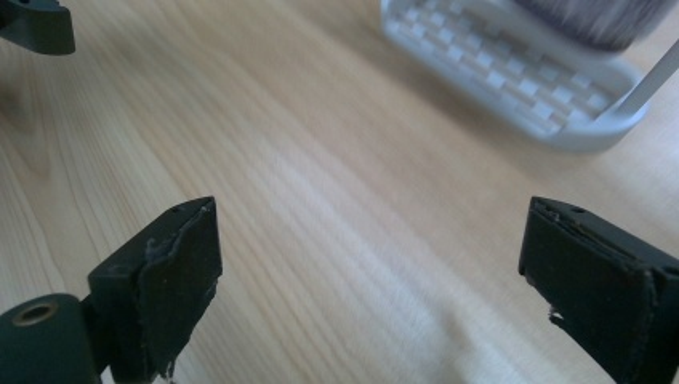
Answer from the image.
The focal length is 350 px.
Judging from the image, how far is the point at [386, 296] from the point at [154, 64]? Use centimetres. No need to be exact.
I'd say 22cm.
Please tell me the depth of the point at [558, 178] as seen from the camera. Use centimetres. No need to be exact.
Somewhere near 17cm.
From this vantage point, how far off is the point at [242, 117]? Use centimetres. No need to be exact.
The point at [242, 117] sits about 21cm away.
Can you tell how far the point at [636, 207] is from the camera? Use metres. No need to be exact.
That's 0.16m.
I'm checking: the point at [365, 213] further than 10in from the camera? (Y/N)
N
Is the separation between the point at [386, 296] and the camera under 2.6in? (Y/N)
N
